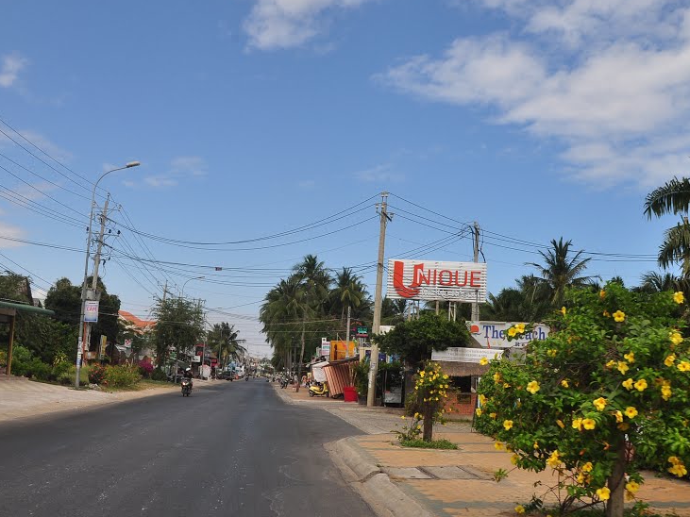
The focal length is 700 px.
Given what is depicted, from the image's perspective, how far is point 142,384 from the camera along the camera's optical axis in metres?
51.7

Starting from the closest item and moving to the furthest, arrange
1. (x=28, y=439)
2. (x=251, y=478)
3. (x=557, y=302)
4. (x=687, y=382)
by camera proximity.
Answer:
(x=687, y=382) < (x=251, y=478) < (x=28, y=439) < (x=557, y=302)

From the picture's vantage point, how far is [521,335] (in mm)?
7738

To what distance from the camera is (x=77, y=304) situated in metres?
61.9

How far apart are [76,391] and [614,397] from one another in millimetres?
30955

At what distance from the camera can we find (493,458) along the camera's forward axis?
14324 millimetres

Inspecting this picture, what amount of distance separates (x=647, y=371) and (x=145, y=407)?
914 inches

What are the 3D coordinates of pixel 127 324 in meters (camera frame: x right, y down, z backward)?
(-24.72, 7.49, -78.89)

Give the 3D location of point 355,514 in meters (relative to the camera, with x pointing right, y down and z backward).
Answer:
(0.12, 3.04, -8.21)

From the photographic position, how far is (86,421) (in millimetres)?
18532

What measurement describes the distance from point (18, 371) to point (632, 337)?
3679cm

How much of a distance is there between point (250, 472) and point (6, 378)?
25522 mm

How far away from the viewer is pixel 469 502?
873cm

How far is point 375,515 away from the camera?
326 inches

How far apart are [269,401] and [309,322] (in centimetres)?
3255

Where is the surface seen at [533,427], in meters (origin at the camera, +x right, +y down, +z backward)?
(1.90, 1.71, -7.06)

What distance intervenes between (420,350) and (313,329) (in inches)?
1780

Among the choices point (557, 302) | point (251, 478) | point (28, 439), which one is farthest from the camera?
point (557, 302)

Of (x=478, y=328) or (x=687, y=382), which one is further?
(x=478, y=328)

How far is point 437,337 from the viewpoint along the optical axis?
3049 cm

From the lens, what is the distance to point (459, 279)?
3829 centimetres

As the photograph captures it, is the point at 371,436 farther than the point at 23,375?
No

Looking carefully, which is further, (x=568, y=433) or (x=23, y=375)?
(x=23, y=375)
